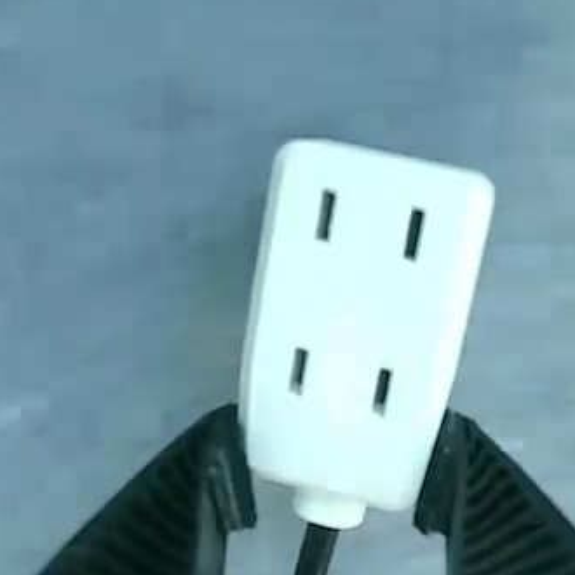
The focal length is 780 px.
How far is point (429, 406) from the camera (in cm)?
11.2
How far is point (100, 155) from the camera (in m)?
0.130
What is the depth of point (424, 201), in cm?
10.6
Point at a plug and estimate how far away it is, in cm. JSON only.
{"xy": [373, 244], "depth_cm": 10.9}
